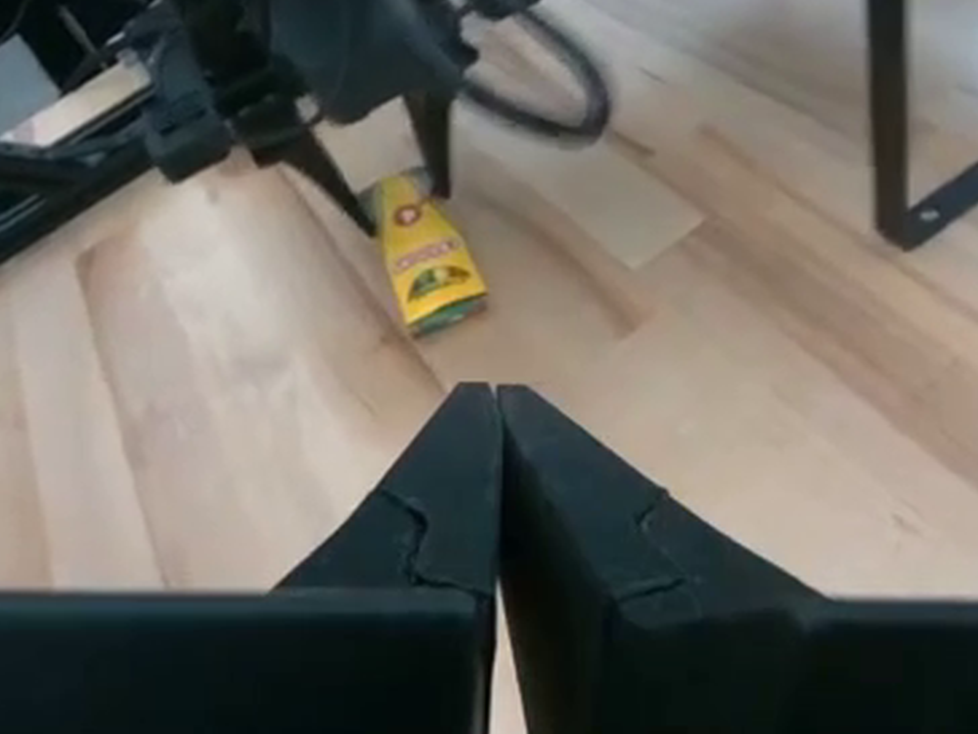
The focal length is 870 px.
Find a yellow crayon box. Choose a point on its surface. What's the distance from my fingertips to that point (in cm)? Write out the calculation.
Where the fingertips would meet: pixel (507, 418), depth ≈ 10.9 cm
Yellow crayon box: pixel (439, 289), depth ≈ 37.9 cm
Forward = object depth - fingertip depth = 37.9 - 10.9 = 27.0 cm
Right of the fingertips ≈ -0.3 cm
Down from the fingertips ≈ -1.0 cm
Straight-line distance = √(forward² + right² + down²) = √(27.0² + (-0.3)² + (-1.0)²) = 27.0 cm
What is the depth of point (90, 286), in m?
0.510
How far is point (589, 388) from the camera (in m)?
0.338
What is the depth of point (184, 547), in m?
0.357
